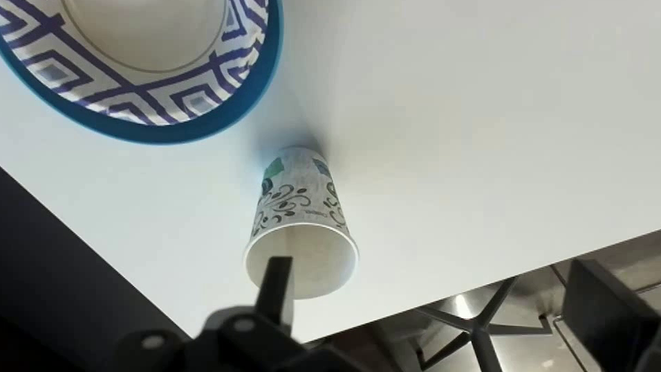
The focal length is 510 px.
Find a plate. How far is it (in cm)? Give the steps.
Pixel: (142, 50)
Edges: (3, 58), (276, 58)
Size in pixels = 276 - 3 = 273 px
True size ≈ 16.4 cm
Depth = focal length * true size / size in pixels = 510 * 16.4 / 273 = 30.6 cm
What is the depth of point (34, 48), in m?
0.29
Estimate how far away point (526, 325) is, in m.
2.26
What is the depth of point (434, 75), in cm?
41.4
